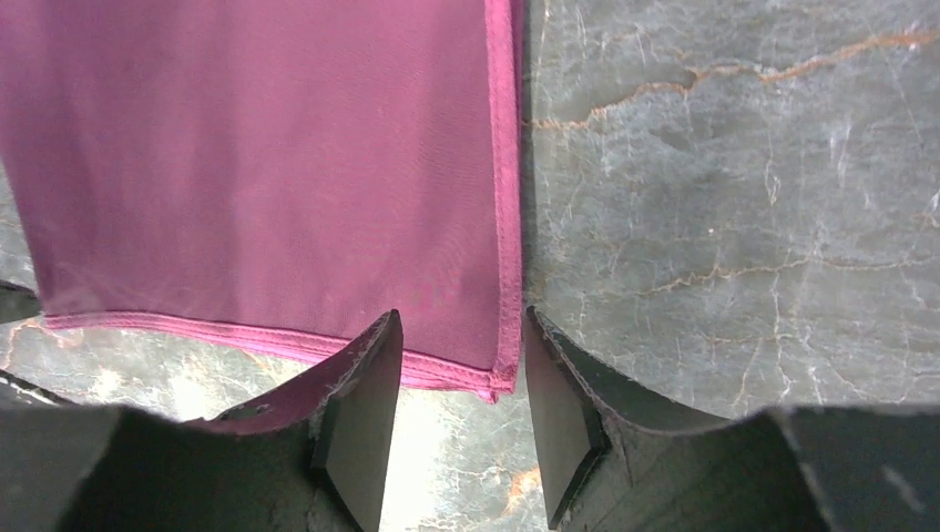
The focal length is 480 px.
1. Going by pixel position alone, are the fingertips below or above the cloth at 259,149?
Below.
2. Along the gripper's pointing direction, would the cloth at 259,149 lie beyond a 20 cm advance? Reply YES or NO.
NO.
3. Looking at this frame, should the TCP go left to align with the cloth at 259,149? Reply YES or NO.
YES.
